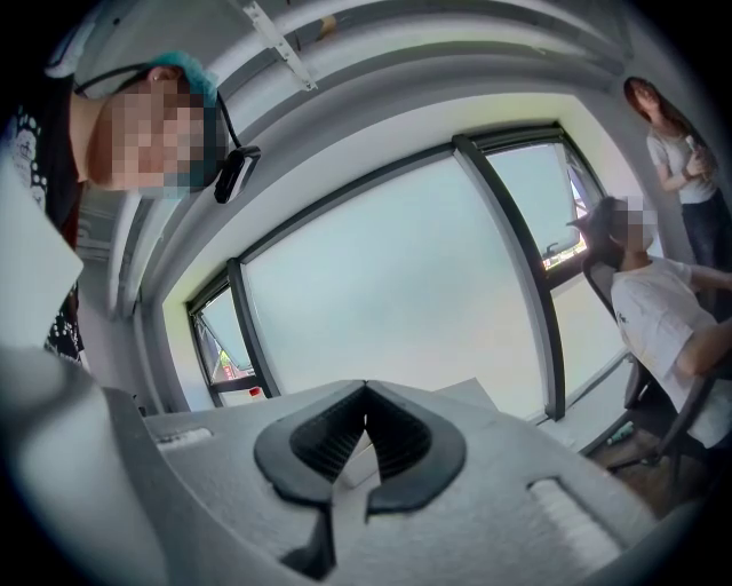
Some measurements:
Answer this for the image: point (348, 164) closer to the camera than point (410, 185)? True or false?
True
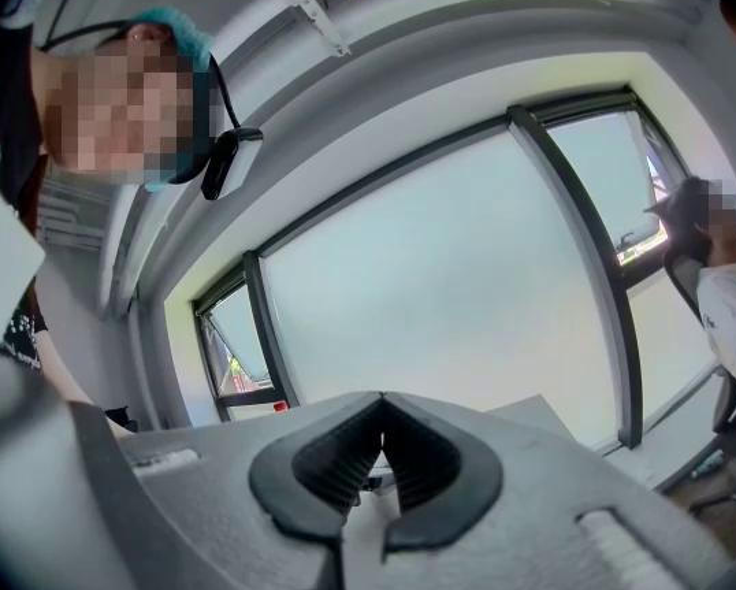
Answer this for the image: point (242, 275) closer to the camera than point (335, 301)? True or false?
False
